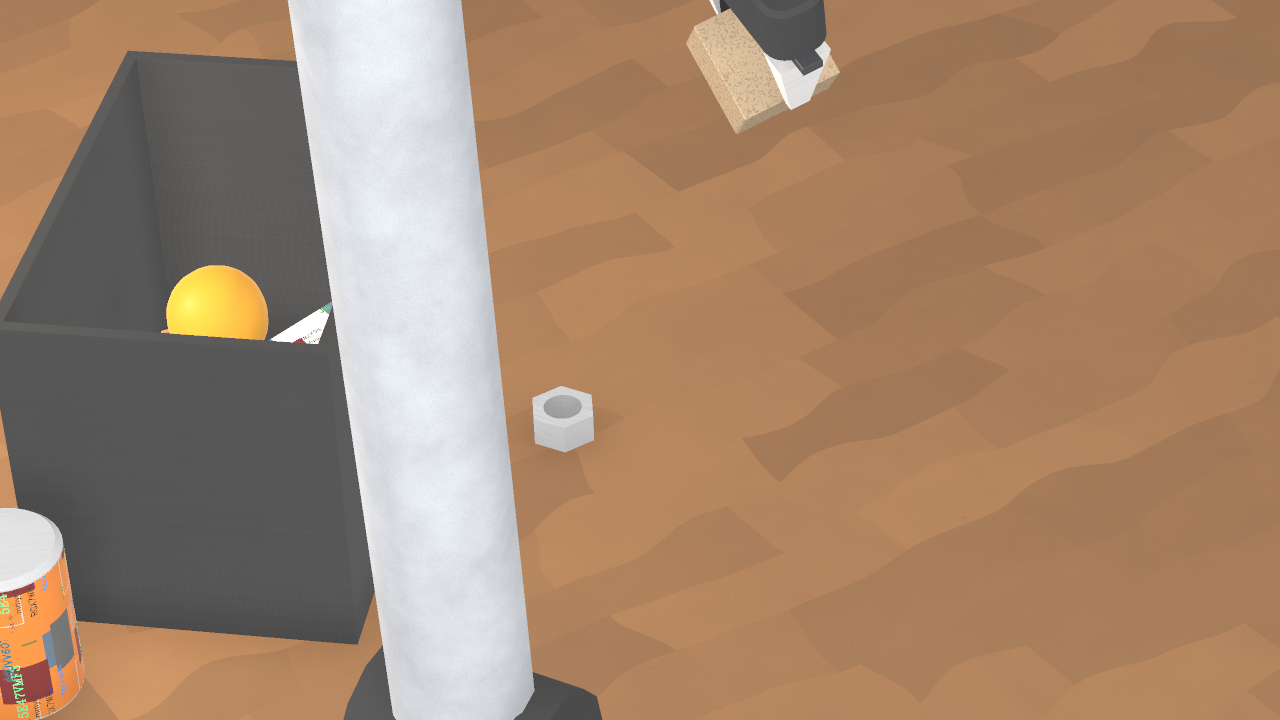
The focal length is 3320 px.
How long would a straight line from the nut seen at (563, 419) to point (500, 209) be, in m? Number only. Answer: 0.27
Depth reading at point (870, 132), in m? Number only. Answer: 2.43
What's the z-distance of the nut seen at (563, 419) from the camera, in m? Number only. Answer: 2.14
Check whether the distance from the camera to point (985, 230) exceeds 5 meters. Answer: no
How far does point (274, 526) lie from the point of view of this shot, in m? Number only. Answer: 1.95
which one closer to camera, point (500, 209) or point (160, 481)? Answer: point (160, 481)
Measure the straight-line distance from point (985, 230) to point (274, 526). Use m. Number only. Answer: 0.62
